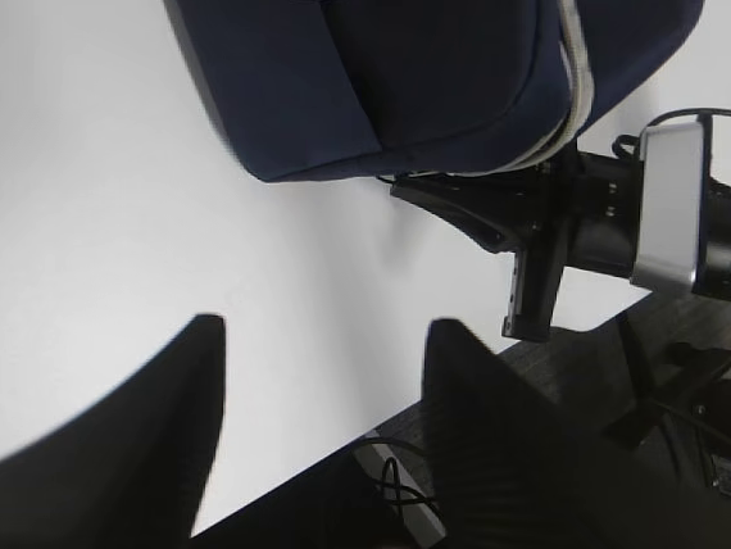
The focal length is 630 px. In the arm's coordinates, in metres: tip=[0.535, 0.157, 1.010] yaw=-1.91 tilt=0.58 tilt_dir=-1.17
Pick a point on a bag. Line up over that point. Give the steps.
Bag: pixel (359, 54)
Spot straight below the gripper: (127, 282)
Error right in the picture ≈ 0.057 m
Error up in the picture ≈ 0.093 m
Picture right, in the arm's axes = (cos(yaw), sin(yaw)) = (cos(-1.91), sin(-1.91)) = (-0.333, -0.943)
Picture up, in the arm's axes = (-sin(yaw), cos(yaw)) = (0.943, -0.333)
Move = error right × picture right + error up × picture up = 0.057 × (-0.333, -0.943) + 0.093 × (0.943, -0.333) = (0.069, -0.085) m
Goal = tip + move = (0.535, 0.157) + (0.069, -0.085) = (0.604, 0.072) m
Distance to move = √(0.069² + (-0.085)²) = 0.109 m
Lined up to begin with (within 0.02 m)? 0.109 ≥ 0.02, so no
